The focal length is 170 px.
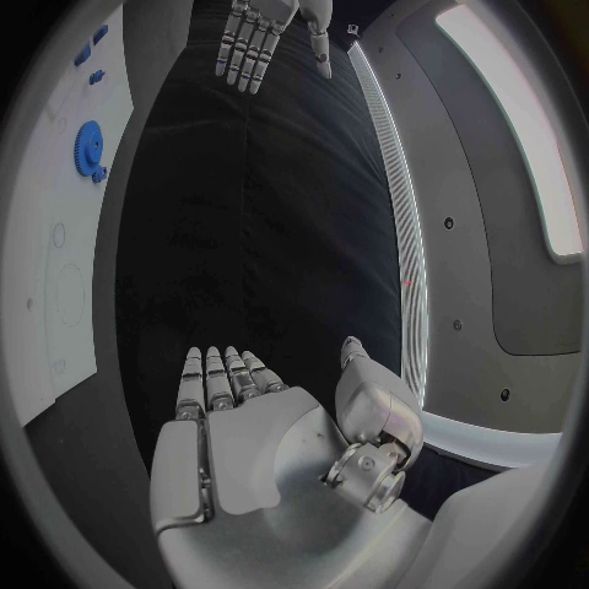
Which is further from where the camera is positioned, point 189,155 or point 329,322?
point 329,322

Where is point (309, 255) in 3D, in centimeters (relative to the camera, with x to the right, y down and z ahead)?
(9.2, -14.9, 77.7)

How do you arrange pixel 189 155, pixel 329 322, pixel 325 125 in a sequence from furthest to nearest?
pixel 325 125, pixel 329 322, pixel 189 155

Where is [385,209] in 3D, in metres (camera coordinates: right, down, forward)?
(0.728, -0.523, 1.078)

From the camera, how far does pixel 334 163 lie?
2.994ft

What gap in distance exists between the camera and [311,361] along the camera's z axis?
71.3 centimetres

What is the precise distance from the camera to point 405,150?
1022 millimetres

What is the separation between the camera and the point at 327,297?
2.613 feet

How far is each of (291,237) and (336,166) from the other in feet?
1.84

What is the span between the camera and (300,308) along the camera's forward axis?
2.419ft

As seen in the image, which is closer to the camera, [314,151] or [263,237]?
[263,237]

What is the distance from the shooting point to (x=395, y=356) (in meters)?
0.96

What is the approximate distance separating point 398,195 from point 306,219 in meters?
0.93

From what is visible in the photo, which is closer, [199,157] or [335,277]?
[199,157]

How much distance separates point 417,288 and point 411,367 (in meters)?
0.44

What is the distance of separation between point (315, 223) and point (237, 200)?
0.40m

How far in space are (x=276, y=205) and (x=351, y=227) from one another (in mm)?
463

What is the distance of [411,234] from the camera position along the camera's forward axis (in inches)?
39.99

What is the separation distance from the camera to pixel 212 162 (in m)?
0.59

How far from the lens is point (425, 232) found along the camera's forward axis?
0.97 metres

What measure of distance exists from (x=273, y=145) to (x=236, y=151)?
21.1cm

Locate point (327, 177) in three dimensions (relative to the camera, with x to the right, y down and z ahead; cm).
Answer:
(21.6, -55.7, 87.4)

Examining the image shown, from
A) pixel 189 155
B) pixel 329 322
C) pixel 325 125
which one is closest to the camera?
pixel 189 155
